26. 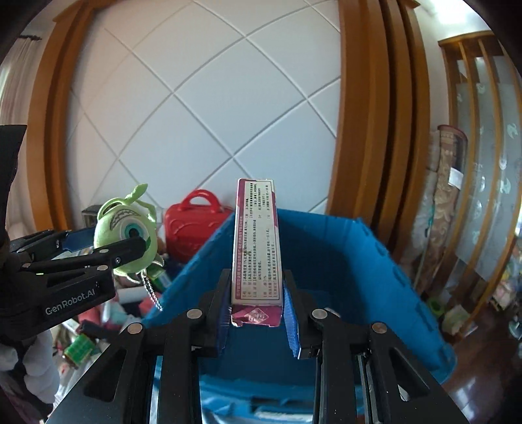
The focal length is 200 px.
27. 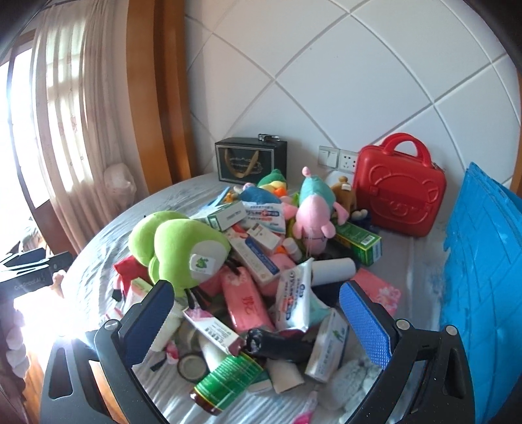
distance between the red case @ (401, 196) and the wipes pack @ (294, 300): 44 cm
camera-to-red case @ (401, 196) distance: 46 cm
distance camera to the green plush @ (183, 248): 27 cm
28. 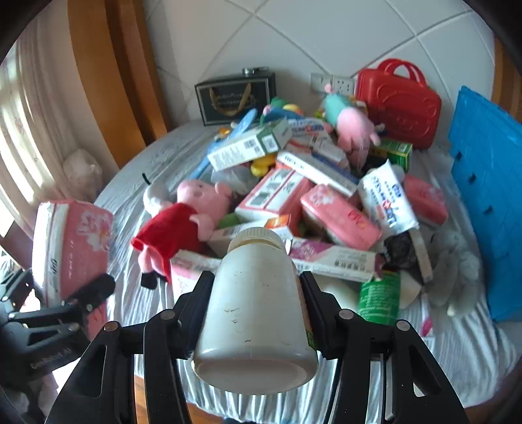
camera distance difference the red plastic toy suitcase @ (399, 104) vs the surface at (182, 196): 8 cm
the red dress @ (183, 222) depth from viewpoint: 27 cm
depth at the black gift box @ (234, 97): 59 cm
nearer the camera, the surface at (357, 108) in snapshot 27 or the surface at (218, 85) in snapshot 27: The surface at (357, 108) in snapshot 27
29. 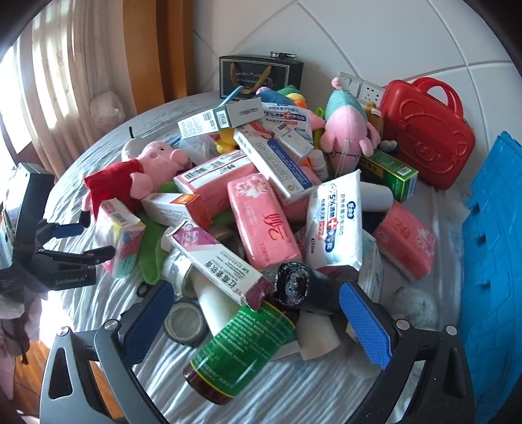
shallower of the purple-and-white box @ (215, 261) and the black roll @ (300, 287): The black roll
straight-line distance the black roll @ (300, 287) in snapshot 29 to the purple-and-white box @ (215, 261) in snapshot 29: 7 cm
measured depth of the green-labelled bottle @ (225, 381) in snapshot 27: 19 cm
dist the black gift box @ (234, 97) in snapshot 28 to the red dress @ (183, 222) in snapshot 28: 54 cm
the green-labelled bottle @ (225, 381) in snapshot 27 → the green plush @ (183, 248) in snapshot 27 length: 19 cm
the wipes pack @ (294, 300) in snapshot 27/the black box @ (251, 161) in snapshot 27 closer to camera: The wipes pack
